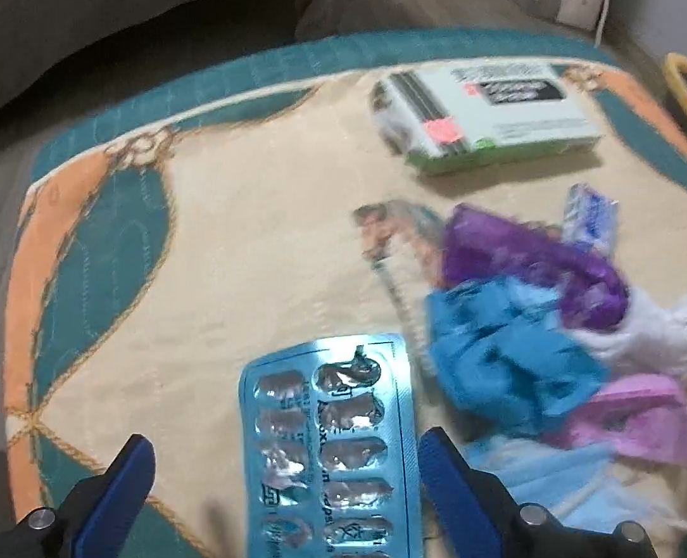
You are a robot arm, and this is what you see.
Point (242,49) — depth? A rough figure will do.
65 centimeters.
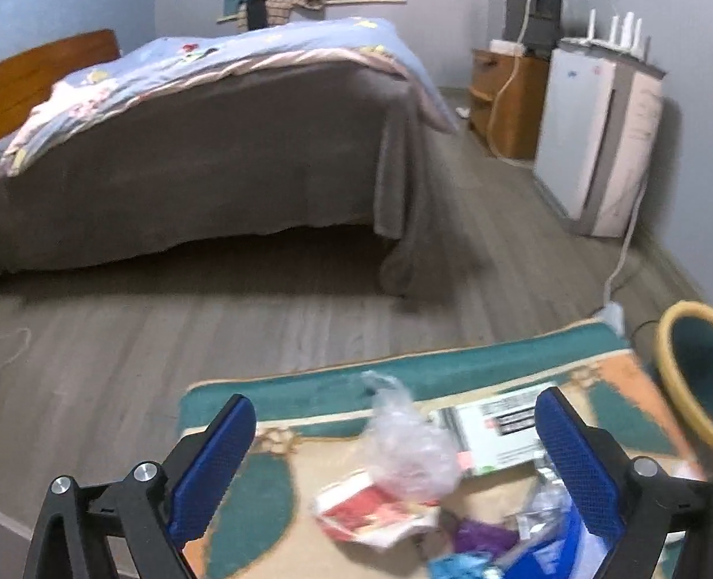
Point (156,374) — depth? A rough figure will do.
64 centimeters.
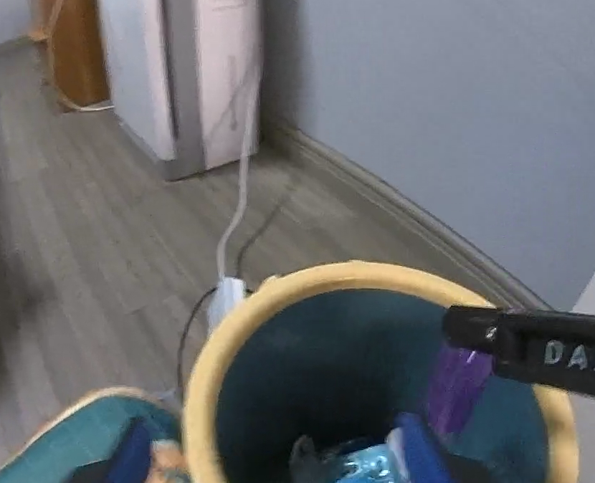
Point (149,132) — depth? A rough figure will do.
91 centimeters.
